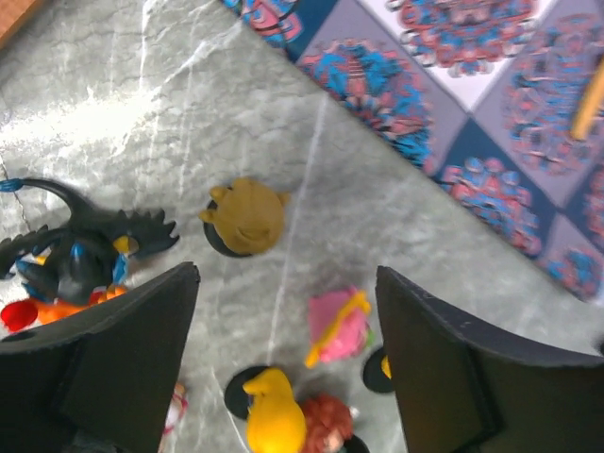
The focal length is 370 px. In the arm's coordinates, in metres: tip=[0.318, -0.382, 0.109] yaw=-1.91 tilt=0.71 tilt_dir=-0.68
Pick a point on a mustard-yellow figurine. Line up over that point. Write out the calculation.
Mustard-yellow figurine: at (243, 216)
Going straight down, the gripper lands at: (267, 247)
Offset right in the image ≈ -0.011 m
Offset up in the image ≈ 0.016 m
Image right, in the arm's axes = (cos(yaw), sin(yaw)) = (cos(-1.91), sin(-1.91)) = (-0.333, -0.943)
Image up, in the arm's axes = (-sin(yaw), cos(yaw)) = (0.943, -0.333)
Move = offset right · image right + offset up · image up = -0.011 · (-0.333, -0.943) + 0.016 · (0.943, -0.333) = (0.019, 0.005) m
Target = tip + move = (0.318, -0.382) + (0.019, 0.005) = (0.337, -0.377) m
Distance to move = √(0.019² + 0.005²) = 0.01965 m
Lined up already (within 0.02 m)? 0.01965 < 0.02, so yes
